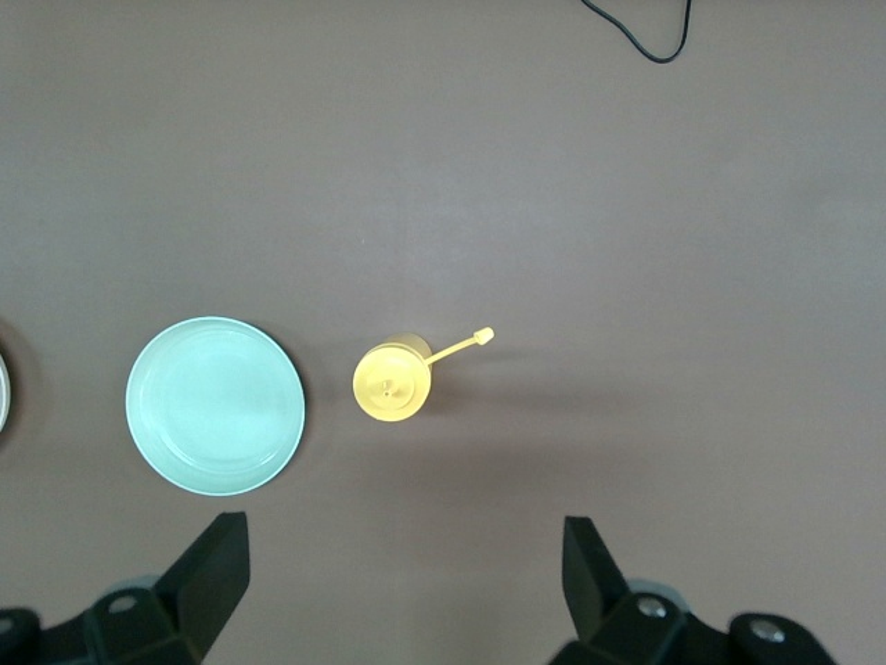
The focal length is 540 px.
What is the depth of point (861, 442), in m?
0.59
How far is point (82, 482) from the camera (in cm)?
62.0
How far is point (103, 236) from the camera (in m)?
0.60
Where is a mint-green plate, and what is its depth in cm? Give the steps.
Location: (213, 388)
Edge pixels: (215, 317), (215, 495)
Apparent size = 495 − 317 = 178 px
Real size ≈ 19.7 cm
Distance = focal length × real size / apparent size = 540 × 19.7 / 178 = 59.8 cm
